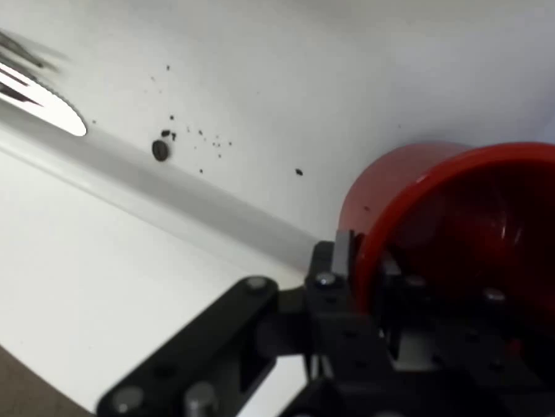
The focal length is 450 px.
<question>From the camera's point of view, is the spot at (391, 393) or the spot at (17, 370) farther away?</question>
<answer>spot at (17, 370)</answer>
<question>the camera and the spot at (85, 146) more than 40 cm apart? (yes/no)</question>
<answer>No.</answer>
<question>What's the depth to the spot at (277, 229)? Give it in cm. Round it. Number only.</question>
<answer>24</answer>
